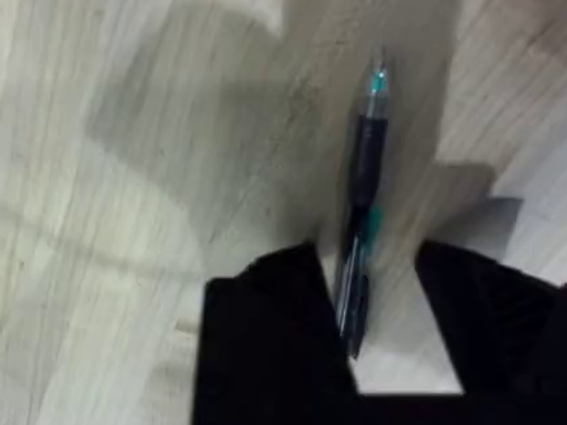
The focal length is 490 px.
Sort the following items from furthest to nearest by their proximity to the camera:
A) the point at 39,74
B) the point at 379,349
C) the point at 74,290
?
the point at 379,349 > the point at 74,290 > the point at 39,74

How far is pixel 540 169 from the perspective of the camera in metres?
0.196

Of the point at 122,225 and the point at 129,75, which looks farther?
the point at 122,225

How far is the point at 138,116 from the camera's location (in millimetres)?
174

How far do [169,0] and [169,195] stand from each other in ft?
0.232

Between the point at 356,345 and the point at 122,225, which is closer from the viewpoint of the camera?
the point at 122,225

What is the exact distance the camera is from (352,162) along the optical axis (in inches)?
7.29

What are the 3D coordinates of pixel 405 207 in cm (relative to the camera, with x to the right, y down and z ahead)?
(4.9, -0.2, 20.0)

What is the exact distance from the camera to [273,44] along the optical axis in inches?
6.51

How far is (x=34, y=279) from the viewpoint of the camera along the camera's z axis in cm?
20.5

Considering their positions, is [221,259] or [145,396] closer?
[221,259]

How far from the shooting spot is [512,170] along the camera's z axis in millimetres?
195

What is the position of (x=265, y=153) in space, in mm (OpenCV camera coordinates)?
(-7, -22, 184)

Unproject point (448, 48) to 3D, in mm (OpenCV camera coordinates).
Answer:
(56, -56, 170)

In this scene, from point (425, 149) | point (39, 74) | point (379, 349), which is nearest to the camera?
point (39, 74)

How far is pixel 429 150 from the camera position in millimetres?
188

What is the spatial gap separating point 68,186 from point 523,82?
0.172m

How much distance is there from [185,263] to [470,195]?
120mm

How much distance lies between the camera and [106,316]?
21.8cm

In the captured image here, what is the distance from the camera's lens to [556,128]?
0.616ft

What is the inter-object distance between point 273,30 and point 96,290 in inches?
5.22

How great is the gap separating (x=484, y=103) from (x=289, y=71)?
0.072 metres
